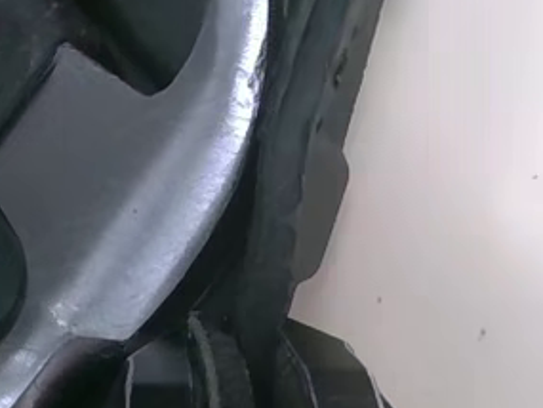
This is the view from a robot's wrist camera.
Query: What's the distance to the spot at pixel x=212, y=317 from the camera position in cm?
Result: 9.3 centimeters.
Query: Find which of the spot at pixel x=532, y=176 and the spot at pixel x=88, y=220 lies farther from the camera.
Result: The spot at pixel x=532, y=176.
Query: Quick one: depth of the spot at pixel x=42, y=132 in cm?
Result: Roughly 9.9 centimeters from the viewpoint.
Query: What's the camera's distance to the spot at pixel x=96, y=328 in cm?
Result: I'd estimate 9.2 centimeters.
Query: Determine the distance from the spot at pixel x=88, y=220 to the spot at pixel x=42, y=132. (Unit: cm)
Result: I'd say 1.5 centimeters.
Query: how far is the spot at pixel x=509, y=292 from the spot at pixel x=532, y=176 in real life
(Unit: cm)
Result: I'd say 1.8 centimeters.
